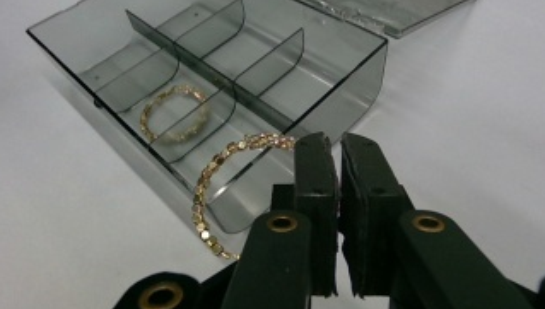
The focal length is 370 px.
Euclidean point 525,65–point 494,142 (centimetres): 7
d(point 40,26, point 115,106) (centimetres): 7
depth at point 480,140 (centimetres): 19
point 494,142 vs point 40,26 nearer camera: point 494,142
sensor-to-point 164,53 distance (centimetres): 25
